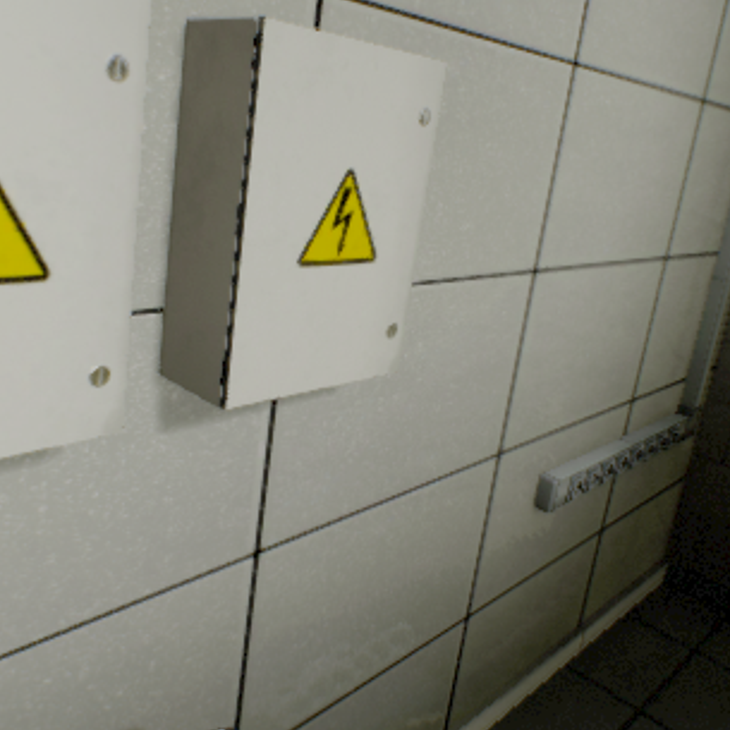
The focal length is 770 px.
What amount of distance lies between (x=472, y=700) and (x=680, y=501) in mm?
1507

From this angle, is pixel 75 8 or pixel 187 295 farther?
pixel 187 295

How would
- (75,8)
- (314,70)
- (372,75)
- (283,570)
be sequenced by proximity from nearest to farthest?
(75,8) < (314,70) < (372,75) < (283,570)

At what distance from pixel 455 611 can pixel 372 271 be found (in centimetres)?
126

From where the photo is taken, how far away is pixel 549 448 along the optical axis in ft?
7.37

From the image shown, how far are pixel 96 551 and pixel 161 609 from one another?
198mm

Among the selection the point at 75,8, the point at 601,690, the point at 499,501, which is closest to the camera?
the point at 75,8

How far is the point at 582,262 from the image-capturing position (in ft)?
6.73

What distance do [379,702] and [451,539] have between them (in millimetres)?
433

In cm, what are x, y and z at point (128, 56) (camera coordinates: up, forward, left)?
(33, 78, 25)

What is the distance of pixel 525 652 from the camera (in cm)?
258

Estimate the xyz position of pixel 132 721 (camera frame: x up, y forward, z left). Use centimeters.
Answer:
(-60, 133, 40)

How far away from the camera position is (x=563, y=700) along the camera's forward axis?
8.71 ft

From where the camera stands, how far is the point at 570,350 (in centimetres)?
216

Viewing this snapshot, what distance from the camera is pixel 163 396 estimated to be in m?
1.16

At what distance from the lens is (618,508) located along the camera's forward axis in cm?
284

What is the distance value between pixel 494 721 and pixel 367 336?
1.77m

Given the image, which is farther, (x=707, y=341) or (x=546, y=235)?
(x=707, y=341)

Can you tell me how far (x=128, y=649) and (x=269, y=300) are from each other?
0.65 m

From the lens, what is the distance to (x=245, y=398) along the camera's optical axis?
106 cm

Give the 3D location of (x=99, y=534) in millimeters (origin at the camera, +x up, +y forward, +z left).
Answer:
(-252, 1154, 402)

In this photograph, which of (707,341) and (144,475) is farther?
(707,341)

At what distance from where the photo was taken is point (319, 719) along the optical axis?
5.81 feet
